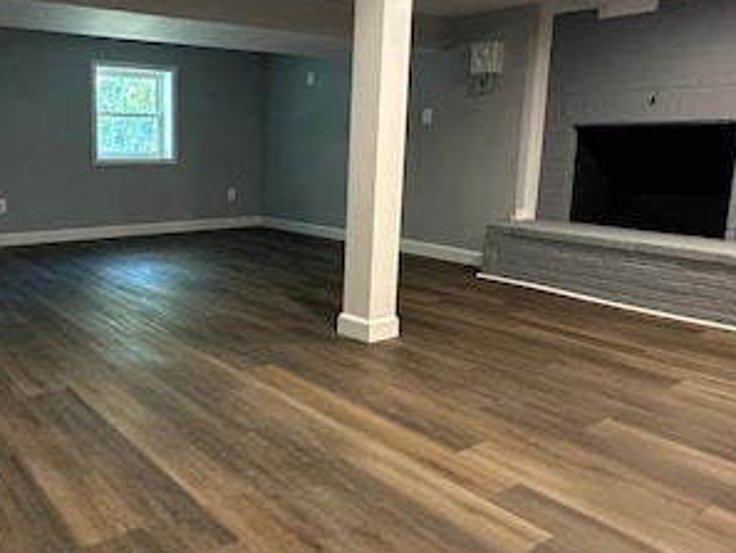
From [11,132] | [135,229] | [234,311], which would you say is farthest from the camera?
[135,229]

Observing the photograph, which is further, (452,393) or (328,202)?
(328,202)

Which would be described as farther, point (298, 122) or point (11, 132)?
point (298, 122)

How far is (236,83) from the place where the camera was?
712cm

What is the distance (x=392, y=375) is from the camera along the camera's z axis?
119 inches

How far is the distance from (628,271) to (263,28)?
9.89 ft

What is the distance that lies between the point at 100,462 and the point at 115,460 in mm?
50

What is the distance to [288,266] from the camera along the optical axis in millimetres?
5350

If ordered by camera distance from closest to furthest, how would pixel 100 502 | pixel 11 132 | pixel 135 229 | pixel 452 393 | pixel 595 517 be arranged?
pixel 100 502 < pixel 595 517 < pixel 452 393 < pixel 11 132 < pixel 135 229

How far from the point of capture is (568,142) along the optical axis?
18.0 ft

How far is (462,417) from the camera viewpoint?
263 centimetres

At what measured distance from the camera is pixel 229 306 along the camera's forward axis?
3981mm

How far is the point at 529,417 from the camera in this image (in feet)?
8.87

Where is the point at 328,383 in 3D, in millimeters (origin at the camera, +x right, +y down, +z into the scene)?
(-213, 471, 2846)

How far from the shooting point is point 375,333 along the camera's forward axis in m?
3.49

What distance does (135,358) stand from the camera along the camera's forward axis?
2889 mm

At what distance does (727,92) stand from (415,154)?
2367 mm

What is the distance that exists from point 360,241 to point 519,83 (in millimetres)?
2821

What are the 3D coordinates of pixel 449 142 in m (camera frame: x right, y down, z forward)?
(0.64, -1.23, 5.99)

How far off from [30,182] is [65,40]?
1.45 m

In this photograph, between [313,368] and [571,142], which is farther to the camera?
[571,142]

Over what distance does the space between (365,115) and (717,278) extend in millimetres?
2398

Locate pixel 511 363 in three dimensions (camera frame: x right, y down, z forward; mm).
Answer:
(633, 414, 3348)
